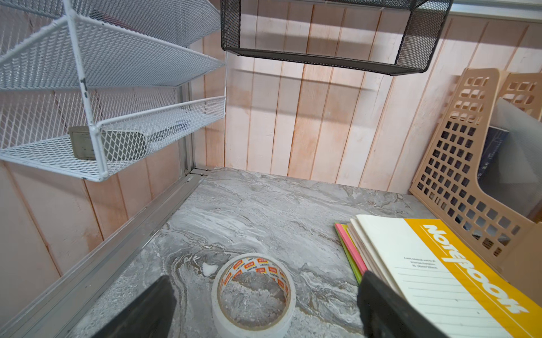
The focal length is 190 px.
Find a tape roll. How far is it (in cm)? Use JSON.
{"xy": [260, 263], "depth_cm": 24.9}
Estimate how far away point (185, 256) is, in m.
0.27
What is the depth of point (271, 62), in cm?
43.9
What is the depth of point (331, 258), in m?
0.29
